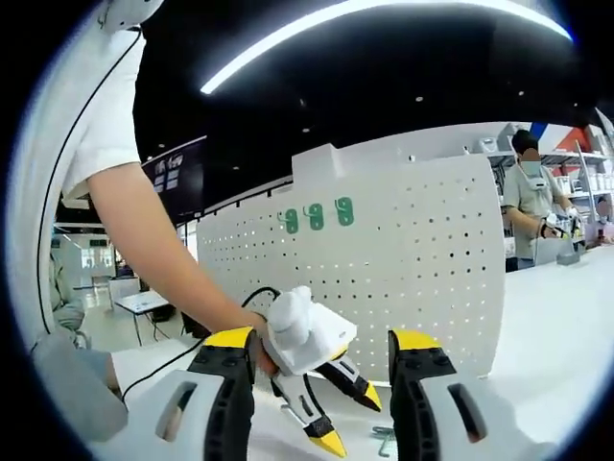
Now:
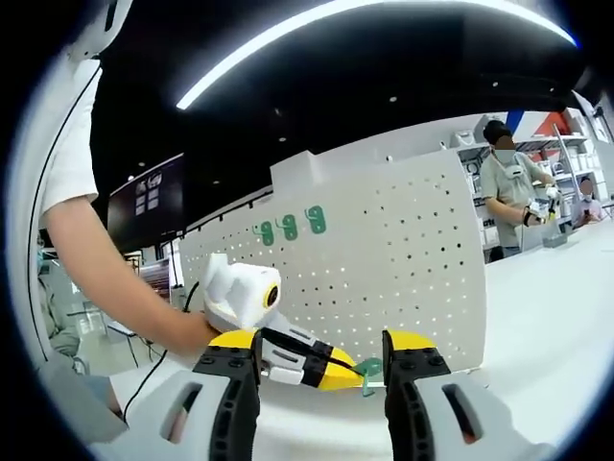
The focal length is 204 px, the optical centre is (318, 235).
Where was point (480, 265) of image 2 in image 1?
[501, 272]
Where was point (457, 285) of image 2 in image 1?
[477, 290]
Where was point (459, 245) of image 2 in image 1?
[482, 250]
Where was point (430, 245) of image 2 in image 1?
[455, 247]
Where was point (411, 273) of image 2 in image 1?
[434, 273]
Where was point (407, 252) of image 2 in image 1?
[432, 252]
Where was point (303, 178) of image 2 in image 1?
[326, 170]
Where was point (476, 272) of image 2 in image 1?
[496, 279]
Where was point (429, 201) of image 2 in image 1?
[458, 203]
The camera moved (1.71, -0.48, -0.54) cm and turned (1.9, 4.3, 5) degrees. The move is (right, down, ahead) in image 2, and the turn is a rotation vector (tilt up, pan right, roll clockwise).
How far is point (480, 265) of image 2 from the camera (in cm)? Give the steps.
Match in image 1: (501, 272)
Lens distortion: too large to triangulate
Estimated depth ≈ 22.7 cm
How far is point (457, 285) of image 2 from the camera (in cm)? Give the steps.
Match in image 1: (477, 290)
Lens distortion: too large to triangulate
Estimated depth ≈ 24.2 cm
